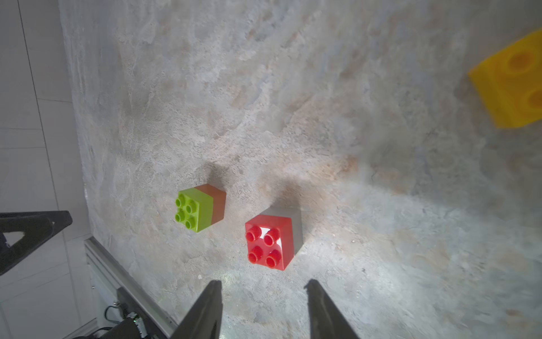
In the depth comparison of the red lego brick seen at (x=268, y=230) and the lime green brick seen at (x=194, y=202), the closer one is the red lego brick.
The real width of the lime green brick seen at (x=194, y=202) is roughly 0.038 m.
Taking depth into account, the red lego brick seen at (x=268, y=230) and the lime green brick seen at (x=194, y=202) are 0.083 m apart.
